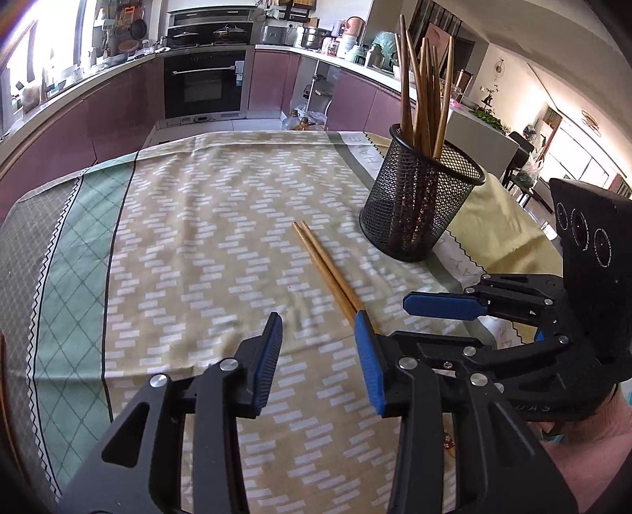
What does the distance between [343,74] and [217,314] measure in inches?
55.34

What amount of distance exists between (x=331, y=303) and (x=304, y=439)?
0.10 m

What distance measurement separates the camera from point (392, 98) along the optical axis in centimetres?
78.9

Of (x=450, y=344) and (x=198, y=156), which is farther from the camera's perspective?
(x=198, y=156)

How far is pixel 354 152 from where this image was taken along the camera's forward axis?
0.33 m

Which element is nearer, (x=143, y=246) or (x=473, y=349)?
(x=473, y=349)

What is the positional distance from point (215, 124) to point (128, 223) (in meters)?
2.26

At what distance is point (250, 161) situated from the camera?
10.30 inches

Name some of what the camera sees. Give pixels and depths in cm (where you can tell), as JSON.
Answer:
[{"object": "patterned tablecloth", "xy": [190, 237], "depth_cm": 17.8}, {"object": "black mesh cup", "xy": [421, 198]}, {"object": "oven", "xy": [204, 85], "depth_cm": 162.9}]

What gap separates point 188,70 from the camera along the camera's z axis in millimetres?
1433

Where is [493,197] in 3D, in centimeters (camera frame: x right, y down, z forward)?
(34.7, -11.5, 37.7)

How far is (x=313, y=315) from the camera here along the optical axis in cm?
16.2

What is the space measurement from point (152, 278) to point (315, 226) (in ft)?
0.47

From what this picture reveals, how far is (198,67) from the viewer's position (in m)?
1.46

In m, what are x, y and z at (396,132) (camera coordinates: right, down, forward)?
(0.062, -0.098, 0.167)

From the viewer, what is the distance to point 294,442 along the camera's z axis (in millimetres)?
106

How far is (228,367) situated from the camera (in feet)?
0.25

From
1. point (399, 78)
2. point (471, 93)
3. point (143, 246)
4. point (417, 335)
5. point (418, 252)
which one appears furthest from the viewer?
point (471, 93)
